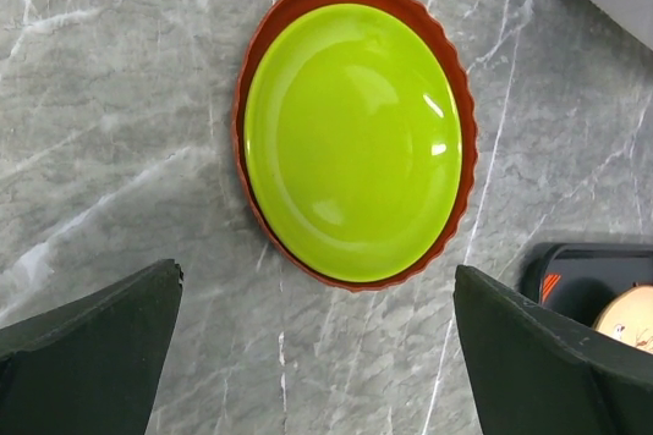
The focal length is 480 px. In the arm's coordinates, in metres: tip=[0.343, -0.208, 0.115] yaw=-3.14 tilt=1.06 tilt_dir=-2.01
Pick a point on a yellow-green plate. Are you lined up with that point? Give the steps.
Yellow-green plate: at (355, 146)
Going straight down, the gripper lands at: (198, 256)
Gap right in the image ≈ 0.088 m
Gap up in the image ≈ 0.062 m
Image right, in the arm's axes = (cos(yaw), sin(yaw)) = (cos(-3.14), sin(-3.14)) = (-1.000, -0.002)
Image up, in the arm's axes = (-sin(yaw), cos(yaw)) = (0.002, -1.000)
Move = gap right × image right + gap up × image up = 0.088 × (-1.000, -0.002) + 0.062 × (0.002, -1.000) = (-0.088, -0.062) m
Target = tip + move = (0.343, -0.208) + (-0.088, -0.062) = (0.255, -0.270) m
Distance to move = √((-0.088)² + (-0.062)²) = 0.108 m
Lined up (within 0.02 m)? 0.108 ≥ 0.02, so no
